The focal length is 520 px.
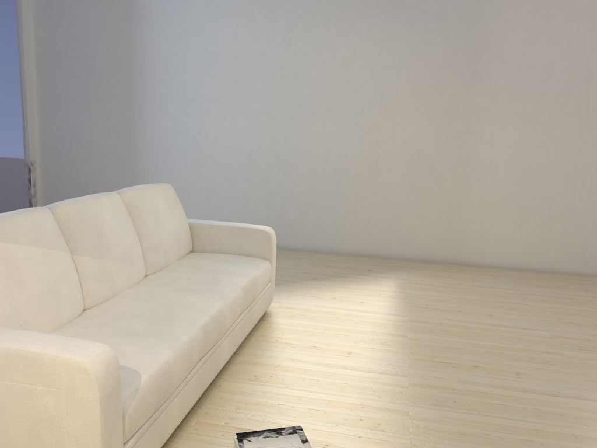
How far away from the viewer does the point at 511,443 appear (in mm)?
2133

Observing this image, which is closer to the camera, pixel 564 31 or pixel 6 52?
pixel 564 31

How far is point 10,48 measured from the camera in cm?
524

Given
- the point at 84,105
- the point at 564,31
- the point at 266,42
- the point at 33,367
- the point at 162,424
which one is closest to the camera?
the point at 33,367

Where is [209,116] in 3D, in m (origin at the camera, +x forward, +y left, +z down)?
(5.25, 0.90, -1.09)

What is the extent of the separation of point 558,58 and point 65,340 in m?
4.58

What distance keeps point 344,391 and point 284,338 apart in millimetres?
683

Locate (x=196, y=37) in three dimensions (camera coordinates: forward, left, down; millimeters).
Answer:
(5137, 1011, -1857)

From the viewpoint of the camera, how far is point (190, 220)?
3.60 metres

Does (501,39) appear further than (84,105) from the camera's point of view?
No

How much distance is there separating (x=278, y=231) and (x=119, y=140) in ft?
6.45

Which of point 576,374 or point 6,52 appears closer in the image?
point 576,374

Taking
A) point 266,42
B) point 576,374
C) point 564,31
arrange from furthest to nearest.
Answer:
point 266,42 → point 564,31 → point 576,374

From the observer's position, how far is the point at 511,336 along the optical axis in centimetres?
327

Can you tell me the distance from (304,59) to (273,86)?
393mm

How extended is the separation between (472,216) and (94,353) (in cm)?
409

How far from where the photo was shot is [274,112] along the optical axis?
16.8 feet

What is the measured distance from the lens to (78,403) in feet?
4.95

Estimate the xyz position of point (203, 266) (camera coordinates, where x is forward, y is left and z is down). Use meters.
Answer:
(3.13, 0.57, 0.26)

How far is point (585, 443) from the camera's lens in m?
2.15

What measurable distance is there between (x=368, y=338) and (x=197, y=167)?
297cm

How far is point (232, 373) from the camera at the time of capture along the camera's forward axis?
8.61 ft

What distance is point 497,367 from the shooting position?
9.26ft
